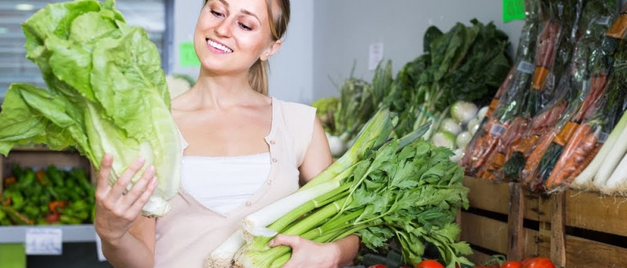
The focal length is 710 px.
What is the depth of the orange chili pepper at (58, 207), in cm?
448.4
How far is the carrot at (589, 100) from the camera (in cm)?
246.7
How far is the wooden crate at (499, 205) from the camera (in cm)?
258.2
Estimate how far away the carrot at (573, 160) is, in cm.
236.1
